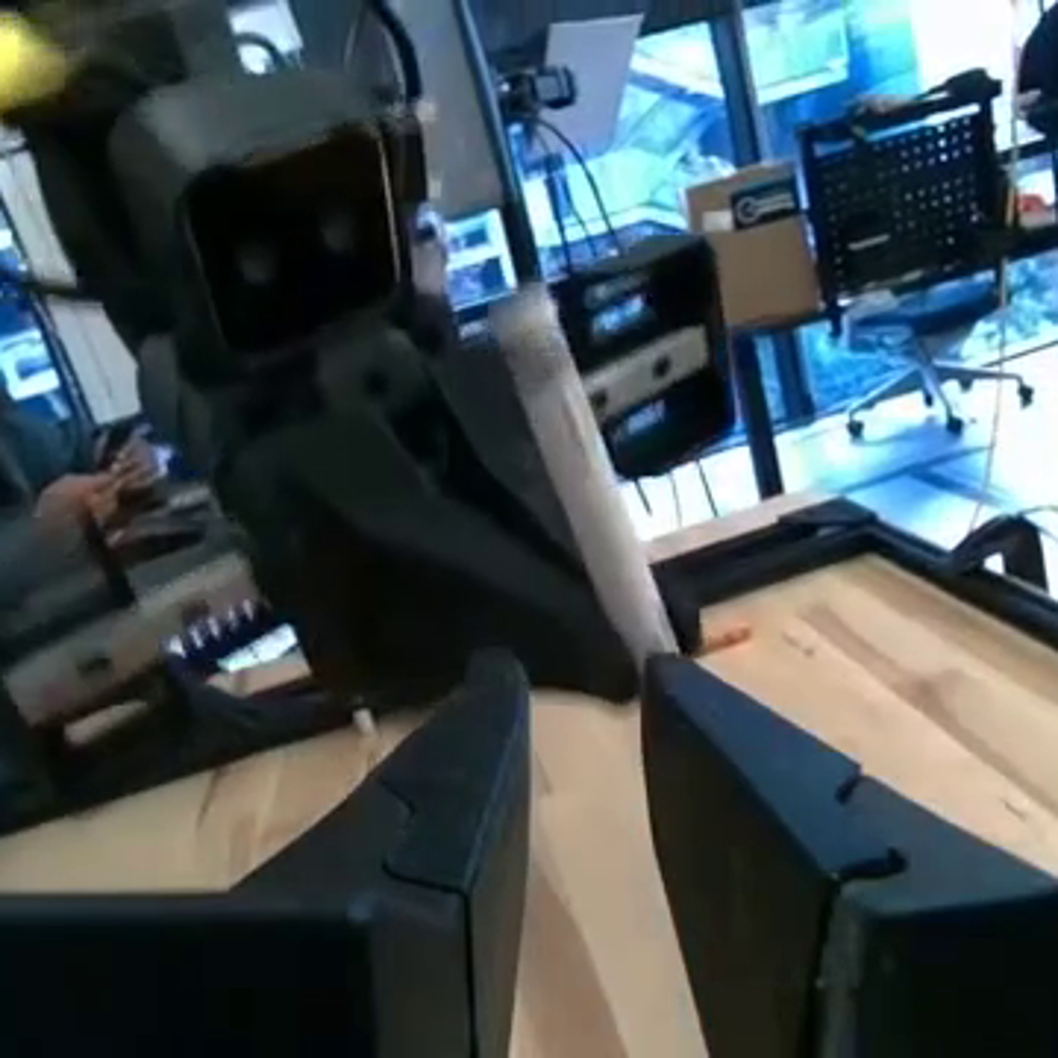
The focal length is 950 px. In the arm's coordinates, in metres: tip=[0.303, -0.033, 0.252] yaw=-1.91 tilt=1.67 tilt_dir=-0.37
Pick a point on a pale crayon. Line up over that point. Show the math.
Pale crayon: at (598, 509)
Spot straight below the gripper: below the picture
Gap right in the picture ≈ 0.006 m
Gap up in the picture ≈ 0.031 m
Picture right, in the arm's axes = (cos(yaw), sin(yaw)) = (cos(-1.91), sin(-1.91)) = (-0.333, -0.943)
Picture up, in the arm's axes = (-sin(yaw), cos(yaw)) = (0.943, -0.333)
Move = gap right × picture right + gap up × picture up = 0.006 × (-0.333, -0.943) + 0.031 × (0.943, -0.333) = (0.027, -0.016) m
New position = tip + move = (0.303, -0.033) + (0.027, -0.016) = (0.330, -0.049) m
Length of the move = √(0.027² + (-0.016)²) = 0.031 m
Already lined up (within 0.02 m)? 0.031 ≥ 0.02, so no
